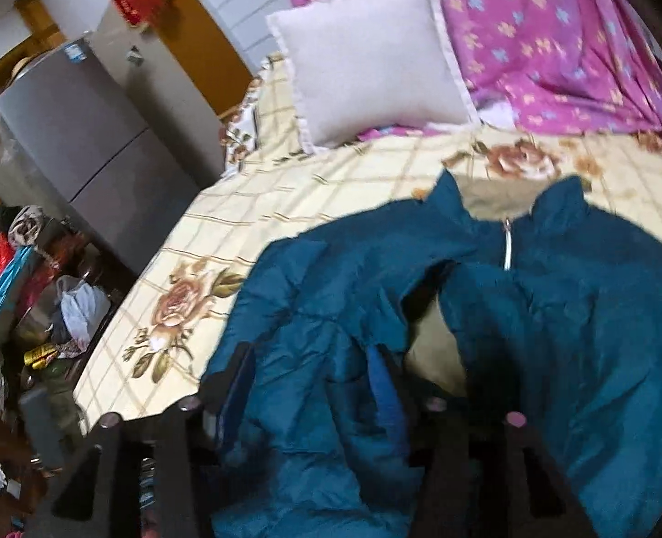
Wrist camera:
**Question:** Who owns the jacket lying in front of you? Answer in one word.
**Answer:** Unknown

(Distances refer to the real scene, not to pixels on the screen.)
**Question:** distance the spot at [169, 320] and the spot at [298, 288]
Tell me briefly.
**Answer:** About 301mm.

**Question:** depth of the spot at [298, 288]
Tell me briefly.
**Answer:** Close to 284mm.

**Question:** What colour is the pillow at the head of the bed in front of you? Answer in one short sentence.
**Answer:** The pillow is off-white.

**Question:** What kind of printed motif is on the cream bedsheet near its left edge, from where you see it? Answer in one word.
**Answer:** Floral

